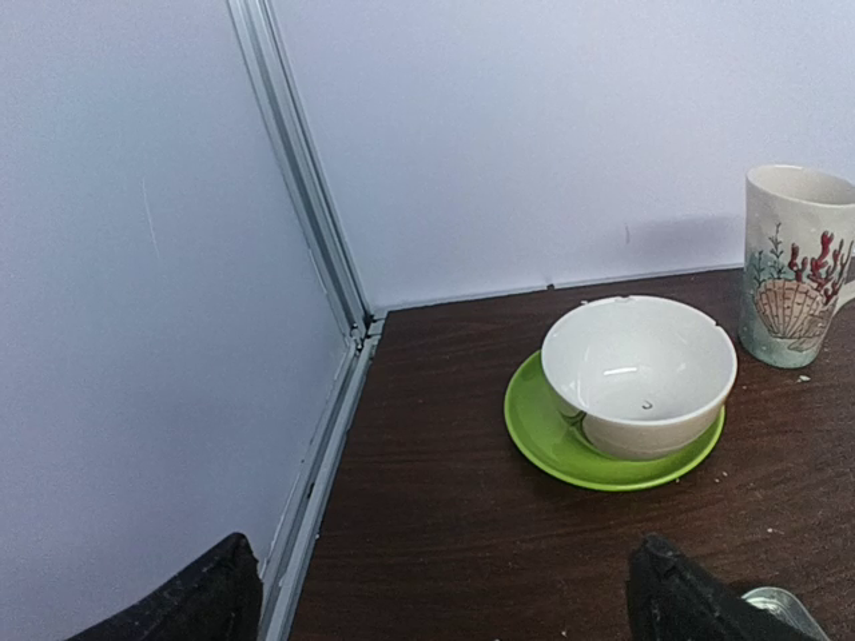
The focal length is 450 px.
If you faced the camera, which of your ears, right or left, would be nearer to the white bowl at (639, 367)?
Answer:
left
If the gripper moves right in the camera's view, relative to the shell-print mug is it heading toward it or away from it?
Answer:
toward it
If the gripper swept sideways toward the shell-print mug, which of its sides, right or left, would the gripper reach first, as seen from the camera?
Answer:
left
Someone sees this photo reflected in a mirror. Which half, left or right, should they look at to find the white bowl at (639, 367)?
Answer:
left
